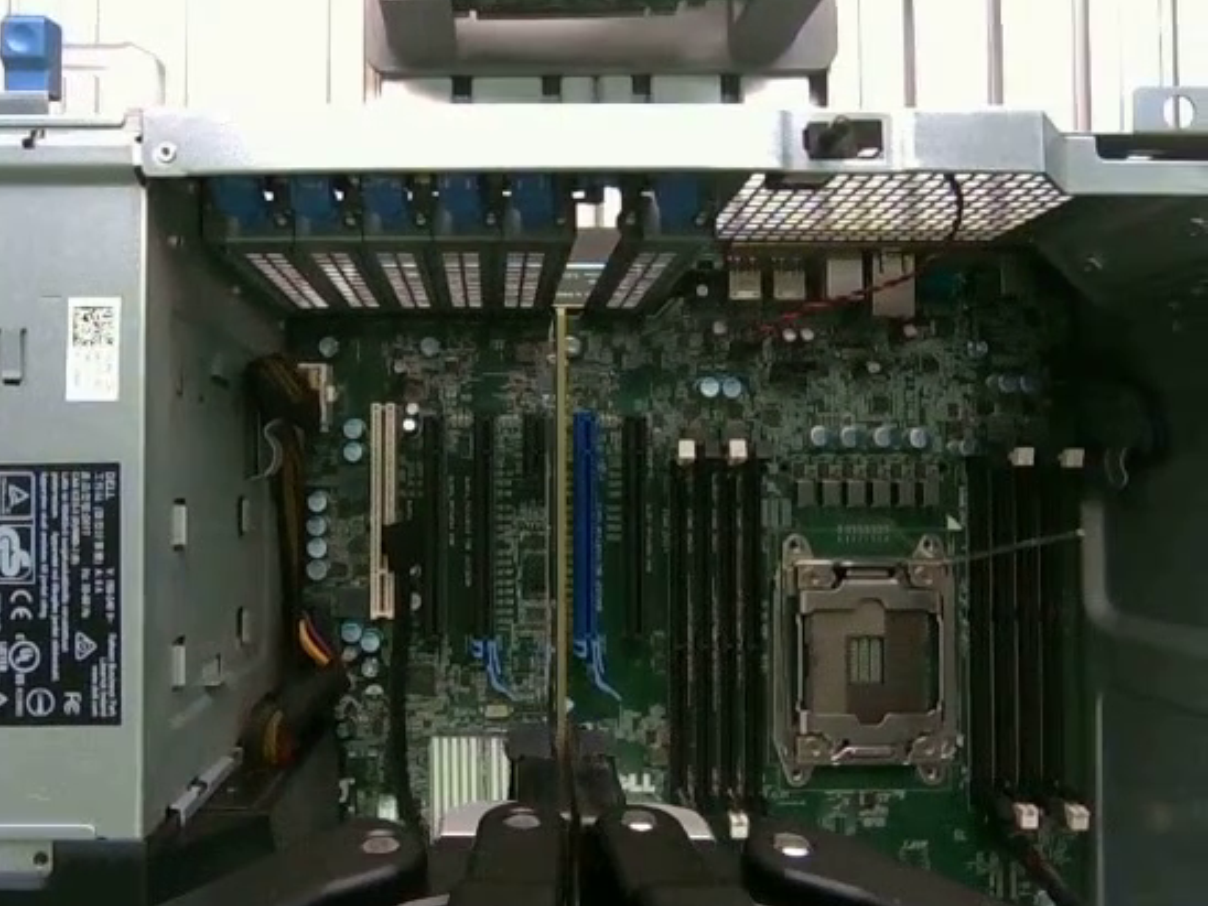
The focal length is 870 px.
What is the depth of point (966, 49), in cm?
38.6
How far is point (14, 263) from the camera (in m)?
0.213
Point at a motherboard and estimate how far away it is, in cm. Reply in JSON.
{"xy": [814, 567], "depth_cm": 35.3}
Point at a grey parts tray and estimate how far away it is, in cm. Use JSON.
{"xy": [774, 34], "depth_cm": 36.8}
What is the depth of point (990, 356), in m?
0.362
